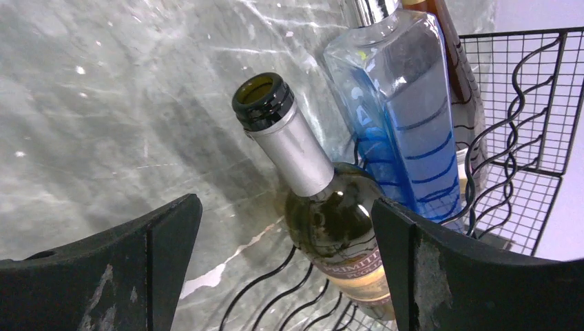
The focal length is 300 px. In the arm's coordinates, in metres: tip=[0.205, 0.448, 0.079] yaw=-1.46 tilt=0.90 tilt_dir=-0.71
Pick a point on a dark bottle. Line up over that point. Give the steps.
Dark bottle: pixel (465, 99)
Going straight down, the gripper lands at: (217, 169)
Error right in the image ≈ 0.232 m
Error up in the image ≈ 0.035 m
Image right, in the arm's axes = (cos(yaw), sin(yaw)) = (cos(-1.46), sin(-1.46)) = (0.111, -0.994)
Image up, in the arm's axes = (-sin(yaw), cos(yaw)) = (0.994, 0.111)
Move = error right × image right + error up × image up = 0.232 × (0.111, -0.994) + 0.035 × (0.994, 0.111) = (0.061, -0.227) m
Target = tip + move = (0.205, 0.448) + (0.061, -0.227) = (0.266, 0.221) m
Distance to move = √(0.061² + (-0.227)²) = 0.235 m
Lined up already (within 0.02 m)? 0.235 ≥ 0.02, so no
